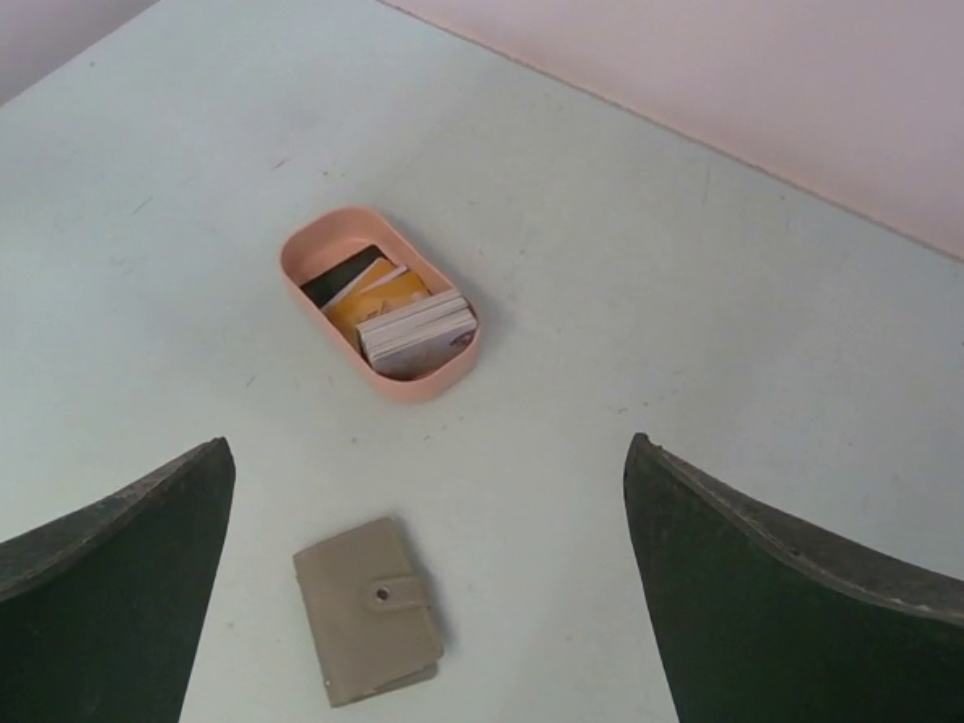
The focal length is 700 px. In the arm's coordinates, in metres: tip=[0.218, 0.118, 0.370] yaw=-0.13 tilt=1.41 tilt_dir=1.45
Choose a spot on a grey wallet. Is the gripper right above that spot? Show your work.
Grey wallet: at (378, 641)
Going straight down, the gripper lands at: (451, 672)
Offset right in the image ≈ -0.048 m
Offset up in the image ≈ 0.017 m
Image right, in the arm's axes = (cos(yaw), sin(yaw)) = (cos(-0.13), sin(-0.13)) = (0.992, -0.130)
Image up, in the arm's axes = (-sin(yaw), cos(yaw)) = (0.130, 0.992)
Move = offset right × image right + offset up × image up = -0.048 × (0.992, -0.130) + 0.017 × (0.130, 0.992) = (-0.045, 0.023) m
Target = tip + move = (0.218, 0.118) + (-0.045, 0.023) = (0.173, 0.141) m
Distance to move = √((-0.045)² + 0.023²) = 0.051 m
Lined up (within 0.02 m)? 0.051 ≥ 0.02, so no
